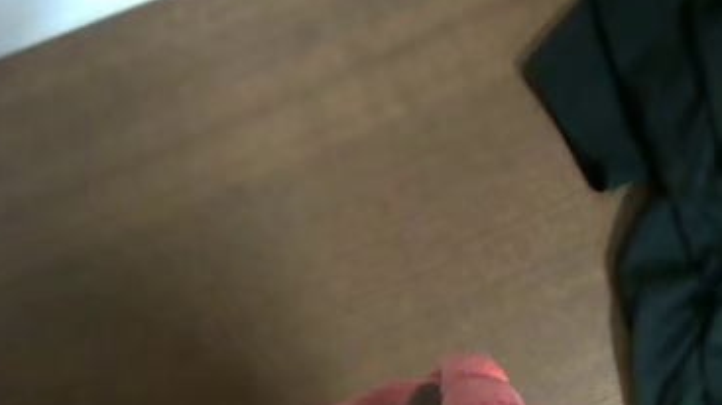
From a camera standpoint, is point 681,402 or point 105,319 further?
point 105,319

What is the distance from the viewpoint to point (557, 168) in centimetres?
37.6

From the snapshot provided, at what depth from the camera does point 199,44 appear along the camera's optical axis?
43.9 cm

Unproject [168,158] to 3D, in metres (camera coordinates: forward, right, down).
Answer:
(0.421, -0.118, -0.028)

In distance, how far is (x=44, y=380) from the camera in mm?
396

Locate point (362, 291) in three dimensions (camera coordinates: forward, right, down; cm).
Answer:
(37.7, 0.2, 5.2)

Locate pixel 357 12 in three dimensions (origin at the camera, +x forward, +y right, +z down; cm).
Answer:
(42.7, -0.1, -12.6)

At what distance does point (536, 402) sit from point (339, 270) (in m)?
0.134

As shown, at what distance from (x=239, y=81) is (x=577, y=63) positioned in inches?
8.56

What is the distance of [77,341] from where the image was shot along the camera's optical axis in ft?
1.309

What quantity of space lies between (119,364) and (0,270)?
0.322ft

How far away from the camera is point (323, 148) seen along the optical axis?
0.405 metres

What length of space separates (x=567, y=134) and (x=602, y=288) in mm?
95

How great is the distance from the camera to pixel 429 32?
1.359 feet

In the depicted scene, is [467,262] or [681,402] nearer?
[681,402]

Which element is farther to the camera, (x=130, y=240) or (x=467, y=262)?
(x=130, y=240)

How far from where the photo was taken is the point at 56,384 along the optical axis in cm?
39.4

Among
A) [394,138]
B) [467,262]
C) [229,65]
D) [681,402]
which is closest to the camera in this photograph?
[681,402]

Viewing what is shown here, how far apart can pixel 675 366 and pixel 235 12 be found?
1.156 feet

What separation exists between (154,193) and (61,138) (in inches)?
2.96

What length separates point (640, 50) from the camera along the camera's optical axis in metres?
0.374

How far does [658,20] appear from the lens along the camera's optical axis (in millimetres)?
376

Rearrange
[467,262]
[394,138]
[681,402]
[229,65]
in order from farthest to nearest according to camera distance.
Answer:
[229,65] → [394,138] → [467,262] → [681,402]
